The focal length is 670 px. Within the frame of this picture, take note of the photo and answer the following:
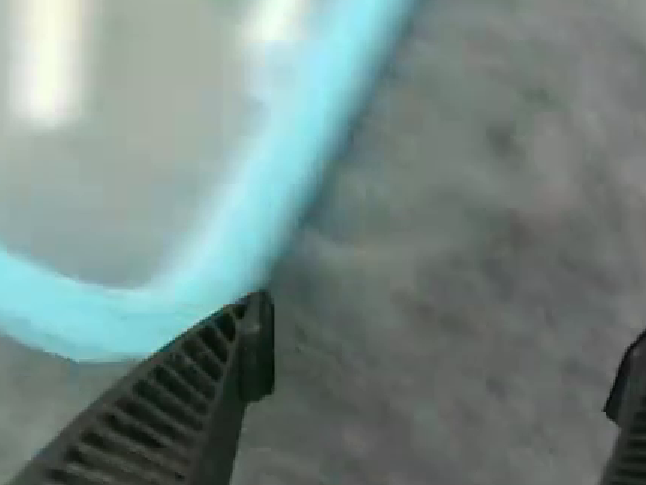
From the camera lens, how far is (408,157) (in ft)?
0.512

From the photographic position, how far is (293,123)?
0.497 feet

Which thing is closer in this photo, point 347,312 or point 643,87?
point 347,312

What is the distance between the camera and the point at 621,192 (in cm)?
16.5

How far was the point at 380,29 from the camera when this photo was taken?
15.8 centimetres

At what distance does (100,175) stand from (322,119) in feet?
0.163

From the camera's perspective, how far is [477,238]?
157 mm

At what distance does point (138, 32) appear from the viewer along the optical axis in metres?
0.147

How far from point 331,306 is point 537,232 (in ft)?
0.174

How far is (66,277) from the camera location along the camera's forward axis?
139 mm

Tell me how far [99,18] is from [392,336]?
3.72 inches

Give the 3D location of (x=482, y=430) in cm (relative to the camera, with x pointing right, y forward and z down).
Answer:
(3.5, 15.2, 4.2)

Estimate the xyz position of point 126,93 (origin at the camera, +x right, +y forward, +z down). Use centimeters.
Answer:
(-4.2, 14.5, -3.2)

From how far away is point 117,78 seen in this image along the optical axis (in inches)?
5.70

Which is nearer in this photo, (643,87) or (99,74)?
(99,74)

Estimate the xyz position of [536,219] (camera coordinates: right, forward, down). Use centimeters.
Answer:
(5.1, 16.0, -0.6)

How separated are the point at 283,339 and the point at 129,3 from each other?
0.081m

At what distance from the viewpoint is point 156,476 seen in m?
0.087

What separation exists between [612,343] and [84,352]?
11.8 centimetres

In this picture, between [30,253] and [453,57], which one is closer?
[30,253]

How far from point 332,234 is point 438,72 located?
0.157 feet
